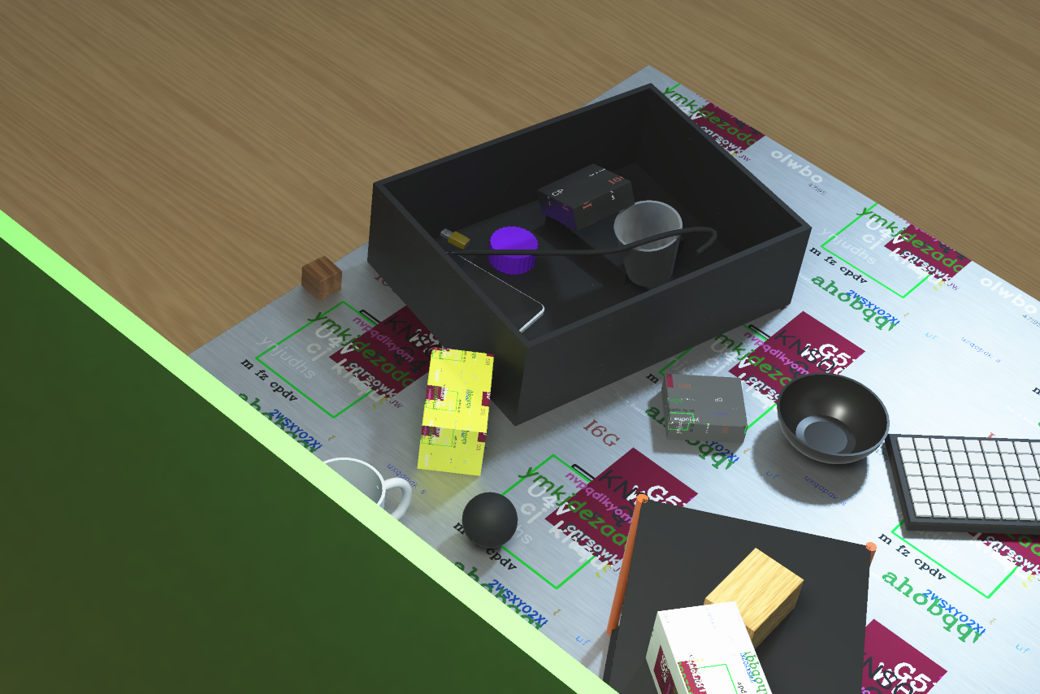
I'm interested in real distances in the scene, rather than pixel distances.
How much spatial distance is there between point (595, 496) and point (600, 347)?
168 mm

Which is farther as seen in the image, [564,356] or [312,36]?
[312,36]

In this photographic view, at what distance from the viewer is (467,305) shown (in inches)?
84.69

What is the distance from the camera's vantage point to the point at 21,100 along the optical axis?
3.883 metres

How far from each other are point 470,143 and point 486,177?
161.7 centimetres

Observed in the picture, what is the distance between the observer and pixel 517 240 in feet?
7.649

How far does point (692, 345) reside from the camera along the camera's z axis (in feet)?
7.462

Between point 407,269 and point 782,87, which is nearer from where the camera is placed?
point 407,269

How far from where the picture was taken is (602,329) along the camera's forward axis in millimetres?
2138

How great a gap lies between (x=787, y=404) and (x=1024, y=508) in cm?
27.6

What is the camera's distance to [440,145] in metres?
3.928

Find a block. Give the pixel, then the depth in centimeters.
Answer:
(759, 593), 171.8 centimeters

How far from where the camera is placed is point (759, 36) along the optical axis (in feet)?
14.145

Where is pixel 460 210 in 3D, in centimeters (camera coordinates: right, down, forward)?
(-7.0, -16.1, 234.9)

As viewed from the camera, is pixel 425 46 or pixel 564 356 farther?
pixel 425 46

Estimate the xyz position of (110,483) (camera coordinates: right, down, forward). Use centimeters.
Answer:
(-34.0, 11.4, 165.2)

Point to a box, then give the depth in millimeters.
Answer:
(704, 408), 2170 millimeters

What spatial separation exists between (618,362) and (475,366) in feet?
0.579

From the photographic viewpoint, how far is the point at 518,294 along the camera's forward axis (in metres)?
2.291
